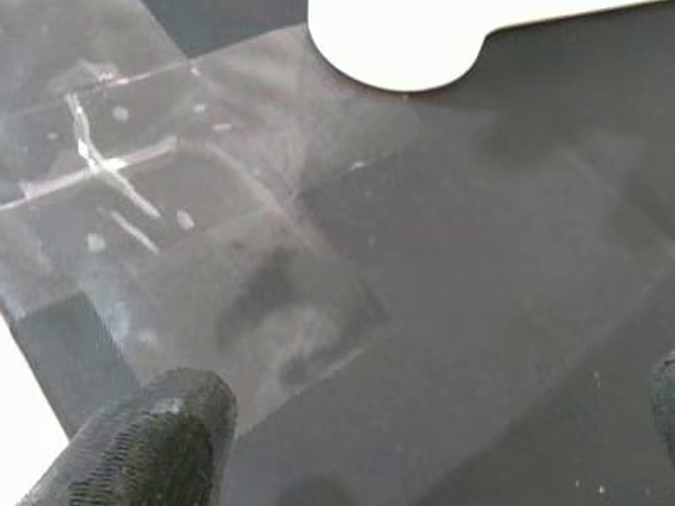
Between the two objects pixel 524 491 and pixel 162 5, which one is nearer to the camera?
pixel 524 491

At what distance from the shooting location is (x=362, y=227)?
0.704 ft

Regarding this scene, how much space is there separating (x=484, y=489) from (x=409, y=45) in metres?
0.144

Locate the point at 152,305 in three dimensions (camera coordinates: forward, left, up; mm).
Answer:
(196, 51, -15)

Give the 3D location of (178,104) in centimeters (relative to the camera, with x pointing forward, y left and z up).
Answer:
(23.8, 5.2, 4.8)

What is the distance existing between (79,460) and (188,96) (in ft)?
0.602

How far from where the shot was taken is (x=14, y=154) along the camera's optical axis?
22.6 centimetres

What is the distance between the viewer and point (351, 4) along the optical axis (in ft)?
0.745

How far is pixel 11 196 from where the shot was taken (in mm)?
217

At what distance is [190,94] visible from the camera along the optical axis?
0.241m

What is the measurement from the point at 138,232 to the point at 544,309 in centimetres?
12.2

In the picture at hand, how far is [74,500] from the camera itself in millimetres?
68

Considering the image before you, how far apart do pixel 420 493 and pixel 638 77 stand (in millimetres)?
180

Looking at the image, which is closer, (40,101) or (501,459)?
(501,459)

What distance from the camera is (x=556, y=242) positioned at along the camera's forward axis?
216 mm

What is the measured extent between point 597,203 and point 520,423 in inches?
3.32

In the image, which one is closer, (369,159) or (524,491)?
(524,491)

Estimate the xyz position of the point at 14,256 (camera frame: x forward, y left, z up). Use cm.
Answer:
(20.6, 9.1, -0.2)

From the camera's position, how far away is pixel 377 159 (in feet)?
0.752

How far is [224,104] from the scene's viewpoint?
23.9 centimetres

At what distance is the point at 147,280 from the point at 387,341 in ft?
0.229
